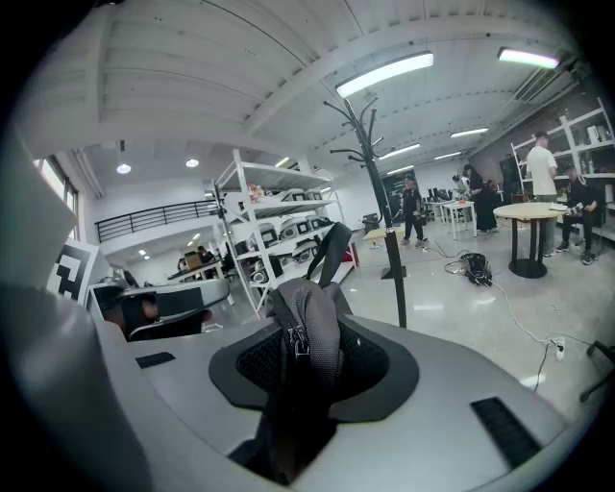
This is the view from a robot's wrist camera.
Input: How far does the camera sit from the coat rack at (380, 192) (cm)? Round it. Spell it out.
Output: Sixty-five centimetres
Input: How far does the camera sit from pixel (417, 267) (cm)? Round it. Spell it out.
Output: Two hundred five centimetres
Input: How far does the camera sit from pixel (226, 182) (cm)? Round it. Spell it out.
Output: One hundred thirty-one centimetres
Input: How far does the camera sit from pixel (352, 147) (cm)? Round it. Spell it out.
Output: Three hundred thirty-six centimetres
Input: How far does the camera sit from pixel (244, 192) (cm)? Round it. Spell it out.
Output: One hundred thirteen centimetres
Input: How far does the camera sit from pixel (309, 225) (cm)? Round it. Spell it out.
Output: Two hundred thirteen centimetres
